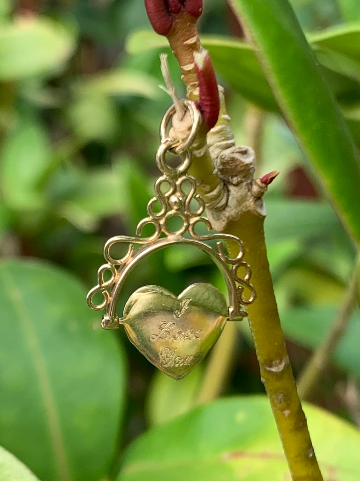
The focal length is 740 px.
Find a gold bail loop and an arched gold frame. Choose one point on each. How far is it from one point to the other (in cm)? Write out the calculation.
Gold bail loop: pixel (193, 129), depth ≈ 7.6 cm
Arched gold frame: pixel (159, 221), depth ≈ 8.6 cm
Offset in the image plane ≈ 1.0 cm
Depth offset = 8.6 - 7.6 = 1.0 cm
Total distance = √(offset in the image plane² + depth offset²) = √(1.0² + 1.0²) = 1.4 cm
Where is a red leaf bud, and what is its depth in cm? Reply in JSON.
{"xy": [207, 87], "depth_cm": 7.5}
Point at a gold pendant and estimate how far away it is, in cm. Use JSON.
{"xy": [155, 304], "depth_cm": 8.9}
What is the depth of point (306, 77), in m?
0.08
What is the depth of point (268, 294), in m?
0.09
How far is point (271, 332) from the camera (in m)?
0.09
